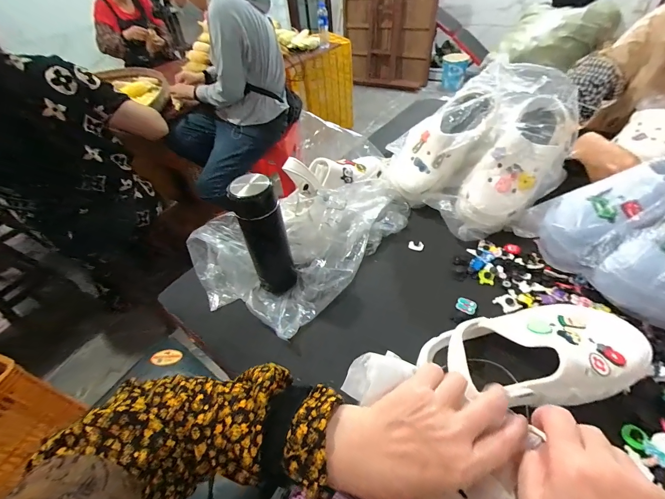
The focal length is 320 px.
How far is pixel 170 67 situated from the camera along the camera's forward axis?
212.2 centimetres

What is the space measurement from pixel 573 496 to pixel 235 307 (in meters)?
0.463

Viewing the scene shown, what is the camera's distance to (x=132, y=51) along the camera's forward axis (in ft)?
6.444

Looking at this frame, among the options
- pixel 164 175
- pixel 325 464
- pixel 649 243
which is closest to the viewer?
pixel 325 464

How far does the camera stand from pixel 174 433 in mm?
256

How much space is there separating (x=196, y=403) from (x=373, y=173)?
48.8 centimetres

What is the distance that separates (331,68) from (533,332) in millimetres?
2411

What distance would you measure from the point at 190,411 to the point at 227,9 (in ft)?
4.253

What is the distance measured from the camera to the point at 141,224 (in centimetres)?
121.3

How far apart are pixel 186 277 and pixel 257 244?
21.6 cm

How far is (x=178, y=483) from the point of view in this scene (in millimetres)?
255

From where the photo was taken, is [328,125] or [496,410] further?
[328,125]

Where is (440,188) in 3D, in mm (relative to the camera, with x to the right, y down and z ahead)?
(213, -121, 619)

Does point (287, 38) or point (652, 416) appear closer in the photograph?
point (652, 416)

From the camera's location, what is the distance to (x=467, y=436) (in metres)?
0.237

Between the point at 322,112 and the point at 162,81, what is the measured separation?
1.222 metres

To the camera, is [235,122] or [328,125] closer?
[328,125]

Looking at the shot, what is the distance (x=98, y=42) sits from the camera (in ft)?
5.729

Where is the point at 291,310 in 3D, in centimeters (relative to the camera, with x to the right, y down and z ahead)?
(-6.4, 9.6, 49.3)

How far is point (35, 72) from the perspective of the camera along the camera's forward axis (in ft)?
2.204

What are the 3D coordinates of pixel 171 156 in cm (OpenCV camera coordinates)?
(-63.0, -36.3, 123.6)

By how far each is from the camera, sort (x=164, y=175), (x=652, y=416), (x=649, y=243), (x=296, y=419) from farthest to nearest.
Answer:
(x=164, y=175) → (x=649, y=243) → (x=652, y=416) → (x=296, y=419)

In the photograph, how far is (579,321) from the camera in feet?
1.204
